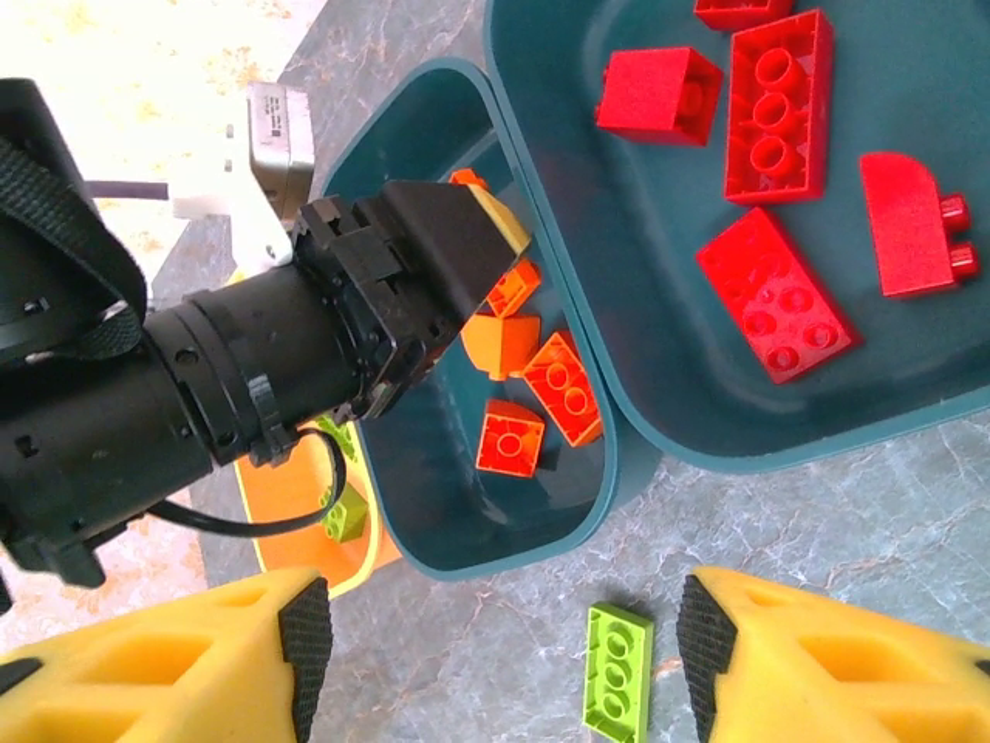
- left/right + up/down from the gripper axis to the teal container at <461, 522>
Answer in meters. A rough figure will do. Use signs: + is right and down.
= -0.02, 0.16
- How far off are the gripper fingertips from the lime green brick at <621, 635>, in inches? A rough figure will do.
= 9
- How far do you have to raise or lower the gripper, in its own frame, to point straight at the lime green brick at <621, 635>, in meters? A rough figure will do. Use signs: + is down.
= 0.17
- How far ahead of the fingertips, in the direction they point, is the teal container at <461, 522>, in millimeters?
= 206
